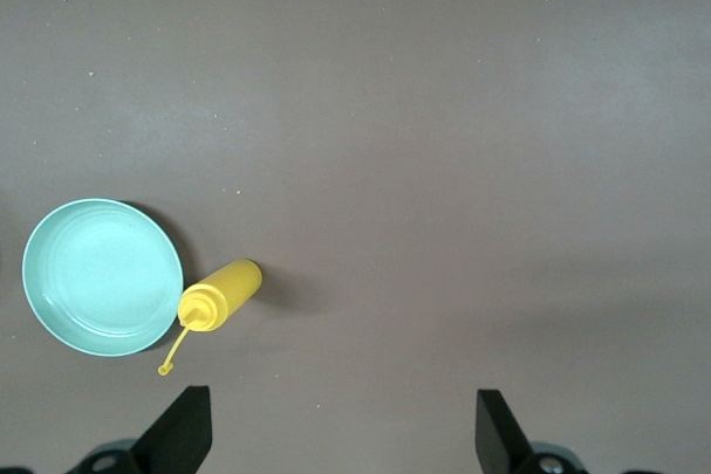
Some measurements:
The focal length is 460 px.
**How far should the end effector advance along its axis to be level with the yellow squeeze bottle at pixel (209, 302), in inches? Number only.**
10.1

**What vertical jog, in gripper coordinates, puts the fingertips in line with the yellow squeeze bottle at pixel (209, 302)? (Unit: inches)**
1.3 down

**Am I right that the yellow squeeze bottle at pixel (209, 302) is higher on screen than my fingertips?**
yes

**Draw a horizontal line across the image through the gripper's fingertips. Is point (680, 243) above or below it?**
above

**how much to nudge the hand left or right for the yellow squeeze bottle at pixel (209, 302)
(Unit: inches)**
5.7 to the left

